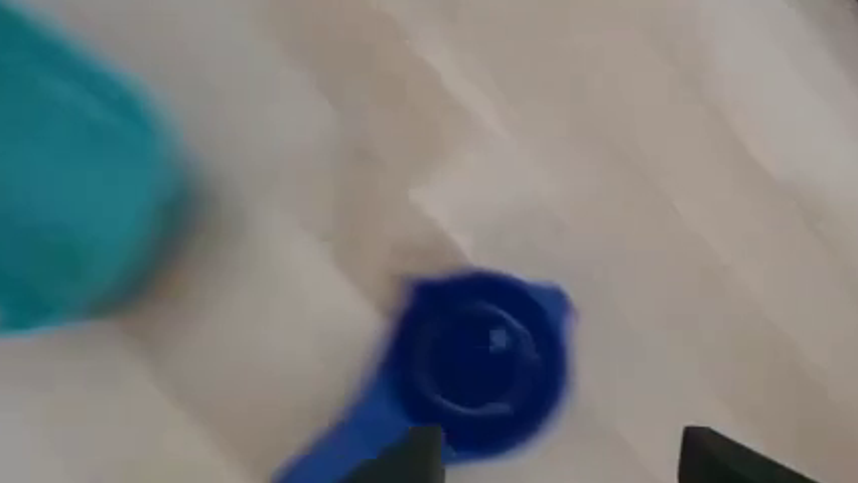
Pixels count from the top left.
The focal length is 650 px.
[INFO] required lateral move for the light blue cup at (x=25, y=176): left
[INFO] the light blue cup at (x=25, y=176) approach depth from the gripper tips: 7.4 in
